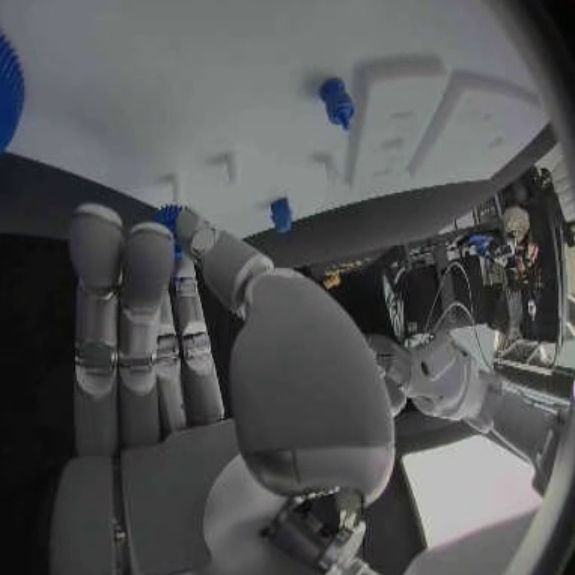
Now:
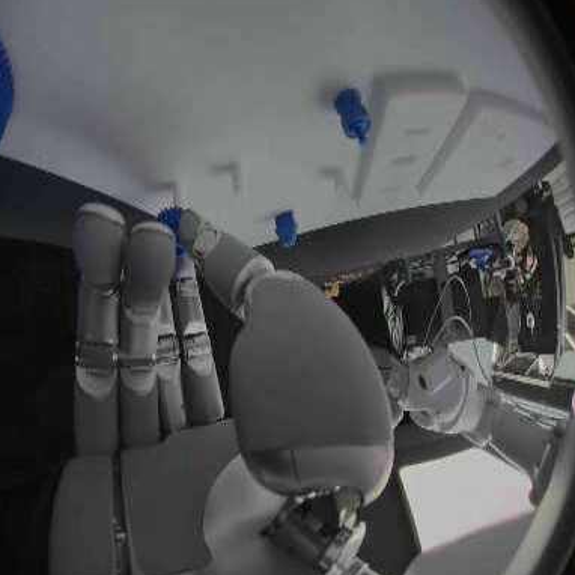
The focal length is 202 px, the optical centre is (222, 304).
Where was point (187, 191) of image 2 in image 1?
[185, 184]
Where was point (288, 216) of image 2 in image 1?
[282, 203]
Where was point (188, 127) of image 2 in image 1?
[184, 121]
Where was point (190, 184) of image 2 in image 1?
[187, 176]
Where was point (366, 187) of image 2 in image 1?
[357, 171]
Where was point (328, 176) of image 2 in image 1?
[319, 162]
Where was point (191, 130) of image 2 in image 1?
[186, 124]
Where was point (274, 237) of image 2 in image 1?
[270, 224]
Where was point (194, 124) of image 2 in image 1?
[189, 118]
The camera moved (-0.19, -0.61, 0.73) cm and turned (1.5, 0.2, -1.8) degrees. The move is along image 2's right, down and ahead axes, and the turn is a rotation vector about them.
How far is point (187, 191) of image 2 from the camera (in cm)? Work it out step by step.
In image 1: (185, 184)
Lens distortion: too large to triangulate
Estimated depth ≈ 13.4 cm
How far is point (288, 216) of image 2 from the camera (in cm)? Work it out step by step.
In image 1: (282, 203)
Lens distortion: too large to triangulate
Estimated depth ≈ 18.0 cm
